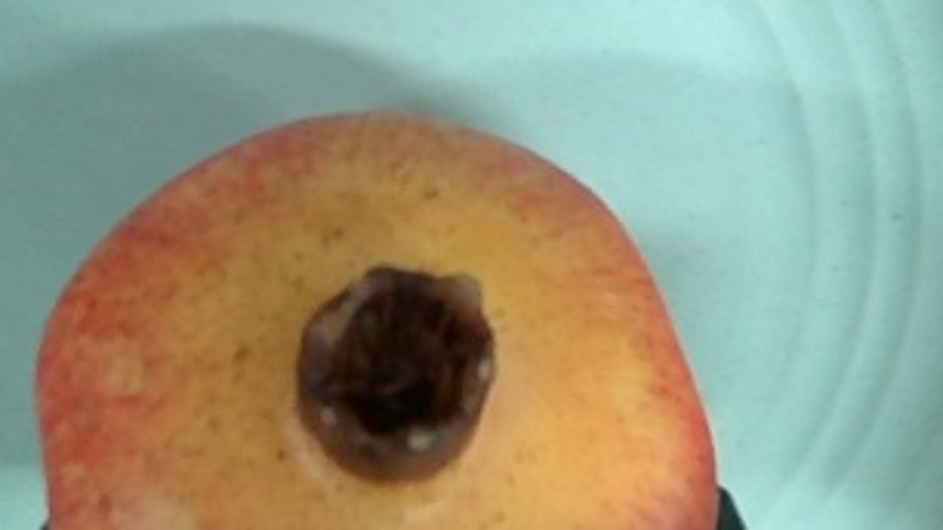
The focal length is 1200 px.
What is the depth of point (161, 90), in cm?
17.0
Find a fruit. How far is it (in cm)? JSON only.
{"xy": [383, 454], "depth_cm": 10.4}
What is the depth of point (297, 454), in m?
0.11
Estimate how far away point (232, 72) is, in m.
0.17
